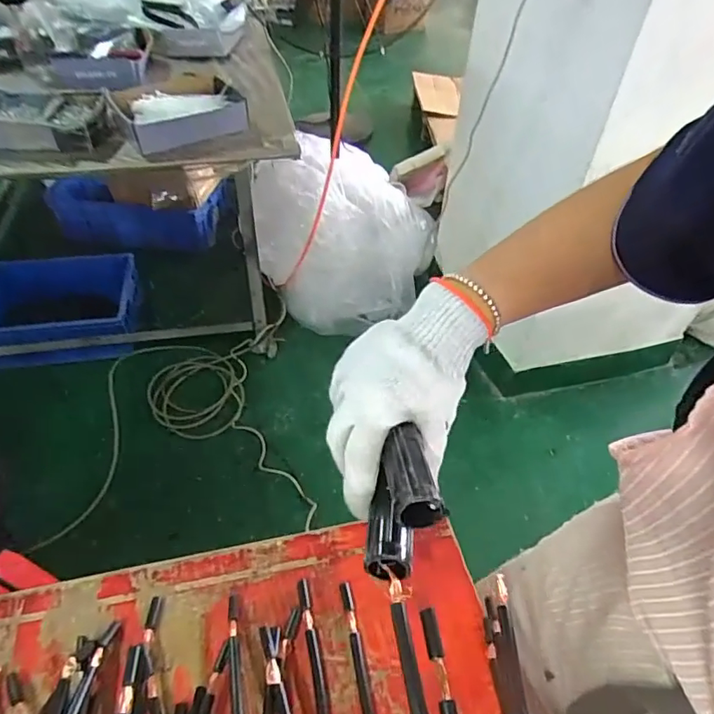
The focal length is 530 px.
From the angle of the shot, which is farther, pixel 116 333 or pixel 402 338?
pixel 116 333

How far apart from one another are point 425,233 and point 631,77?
2.983 feet

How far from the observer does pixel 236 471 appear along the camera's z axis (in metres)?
1.39

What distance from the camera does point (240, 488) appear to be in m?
1.38

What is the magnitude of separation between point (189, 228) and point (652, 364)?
66.63 inches

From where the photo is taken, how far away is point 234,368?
64.20 inches

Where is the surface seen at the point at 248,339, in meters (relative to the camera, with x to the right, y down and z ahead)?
(-0.344, -0.055, 1.672)

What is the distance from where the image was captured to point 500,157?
1.44 metres

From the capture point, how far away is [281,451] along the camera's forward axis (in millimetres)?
1449

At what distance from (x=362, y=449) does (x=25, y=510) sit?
3.818 ft

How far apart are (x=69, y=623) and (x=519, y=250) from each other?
1.615 feet

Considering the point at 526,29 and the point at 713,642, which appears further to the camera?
the point at 526,29

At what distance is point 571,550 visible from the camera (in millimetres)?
441

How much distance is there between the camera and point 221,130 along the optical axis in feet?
3.64

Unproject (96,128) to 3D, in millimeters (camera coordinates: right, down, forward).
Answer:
(-519, -454, 1049)

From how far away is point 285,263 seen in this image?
1.67 m

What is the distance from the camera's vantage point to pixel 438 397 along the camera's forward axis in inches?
13.73

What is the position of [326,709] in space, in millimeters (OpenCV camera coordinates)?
(-25, 289, 432)

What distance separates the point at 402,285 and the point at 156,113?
927 mm

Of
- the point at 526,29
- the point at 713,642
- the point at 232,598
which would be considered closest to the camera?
the point at 713,642

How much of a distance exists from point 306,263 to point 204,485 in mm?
692

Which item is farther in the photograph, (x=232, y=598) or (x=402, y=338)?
(x=232, y=598)

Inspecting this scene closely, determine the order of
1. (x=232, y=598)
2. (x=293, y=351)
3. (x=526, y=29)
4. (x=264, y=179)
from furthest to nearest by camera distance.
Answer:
(x=293, y=351), (x=264, y=179), (x=526, y=29), (x=232, y=598)
